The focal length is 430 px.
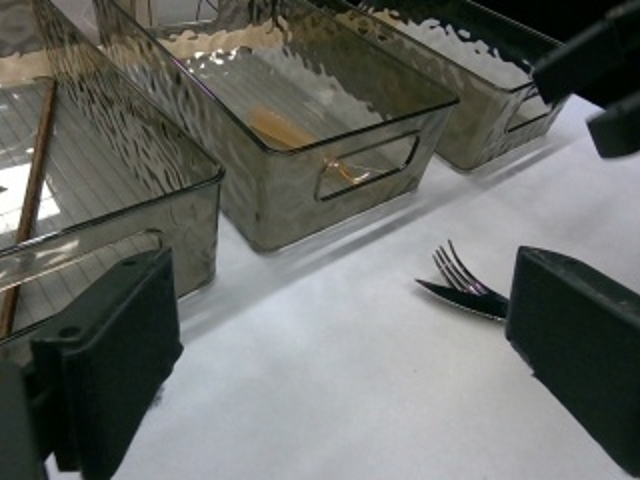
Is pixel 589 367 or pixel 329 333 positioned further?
pixel 329 333

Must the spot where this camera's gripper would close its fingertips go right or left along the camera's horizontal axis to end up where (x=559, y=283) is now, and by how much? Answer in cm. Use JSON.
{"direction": "right", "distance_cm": 3.8}

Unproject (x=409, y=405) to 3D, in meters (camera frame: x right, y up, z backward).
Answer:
(0.043, -0.081, -0.213)

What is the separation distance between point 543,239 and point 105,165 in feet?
1.039

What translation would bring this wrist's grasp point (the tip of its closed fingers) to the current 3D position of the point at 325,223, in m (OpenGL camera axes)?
(-0.004, 0.018, -0.168)

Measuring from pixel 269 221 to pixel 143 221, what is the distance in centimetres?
8.2

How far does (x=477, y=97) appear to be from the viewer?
0.327 metres

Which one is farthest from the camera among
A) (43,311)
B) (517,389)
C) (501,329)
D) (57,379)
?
(501,329)

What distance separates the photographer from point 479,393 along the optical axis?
0.224 meters

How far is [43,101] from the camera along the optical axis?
0.326m

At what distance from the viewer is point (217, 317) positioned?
0.227 metres

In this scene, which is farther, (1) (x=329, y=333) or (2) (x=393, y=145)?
(2) (x=393, y=145)

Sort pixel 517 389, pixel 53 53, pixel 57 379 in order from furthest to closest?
pixel 53 53
pixel 517 389
pixel 57 379

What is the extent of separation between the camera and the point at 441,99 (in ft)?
0.964

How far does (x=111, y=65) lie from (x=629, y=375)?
10.63 inches

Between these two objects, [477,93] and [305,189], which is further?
[477,93]

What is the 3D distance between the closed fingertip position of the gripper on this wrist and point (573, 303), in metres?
0.051

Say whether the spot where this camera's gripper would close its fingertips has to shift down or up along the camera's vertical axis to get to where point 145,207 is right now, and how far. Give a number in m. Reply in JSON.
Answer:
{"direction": "up", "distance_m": 0.020}

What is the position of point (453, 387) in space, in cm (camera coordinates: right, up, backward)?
(6.8, -7.5, -22.4)

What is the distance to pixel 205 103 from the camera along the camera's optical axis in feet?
0.800

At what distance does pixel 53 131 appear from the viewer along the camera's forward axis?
30.3cm

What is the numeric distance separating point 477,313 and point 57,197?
264mm

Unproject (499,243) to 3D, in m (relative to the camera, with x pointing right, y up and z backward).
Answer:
(0.127, -0.002, -0.311)

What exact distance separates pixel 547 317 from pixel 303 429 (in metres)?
0.139

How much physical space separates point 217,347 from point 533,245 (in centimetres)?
23.5

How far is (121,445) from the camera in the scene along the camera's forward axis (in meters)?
0.069

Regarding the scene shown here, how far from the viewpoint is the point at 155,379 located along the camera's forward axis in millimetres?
83
